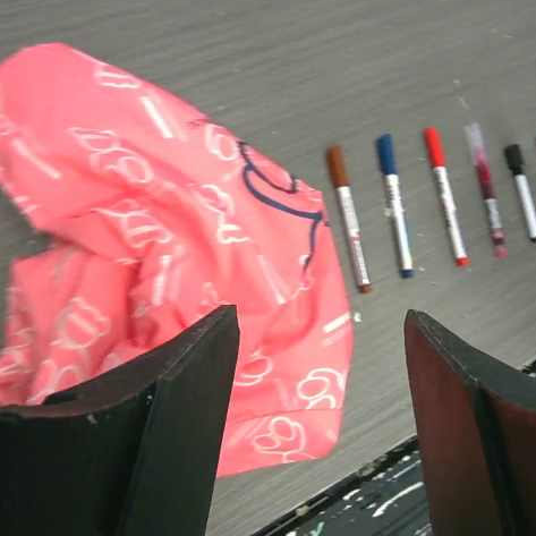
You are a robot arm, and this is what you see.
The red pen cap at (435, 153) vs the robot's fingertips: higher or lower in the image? Higher
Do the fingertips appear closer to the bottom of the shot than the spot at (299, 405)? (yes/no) No
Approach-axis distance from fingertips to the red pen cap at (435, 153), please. 28.4 centimeters
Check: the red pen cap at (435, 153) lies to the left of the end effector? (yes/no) No
